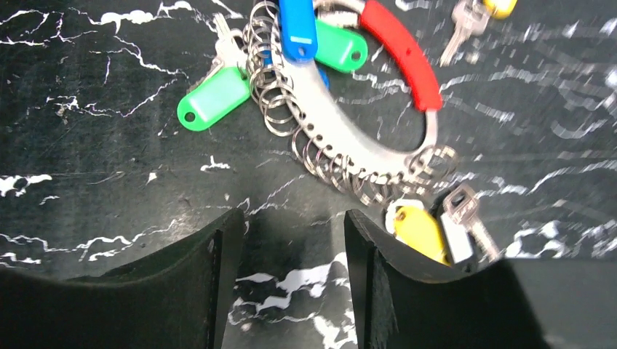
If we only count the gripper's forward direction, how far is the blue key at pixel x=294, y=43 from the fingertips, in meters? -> 0.094
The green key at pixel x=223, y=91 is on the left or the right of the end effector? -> left
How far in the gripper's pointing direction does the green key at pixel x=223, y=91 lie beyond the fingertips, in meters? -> 0.072
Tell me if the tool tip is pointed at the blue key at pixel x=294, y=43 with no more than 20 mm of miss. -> no
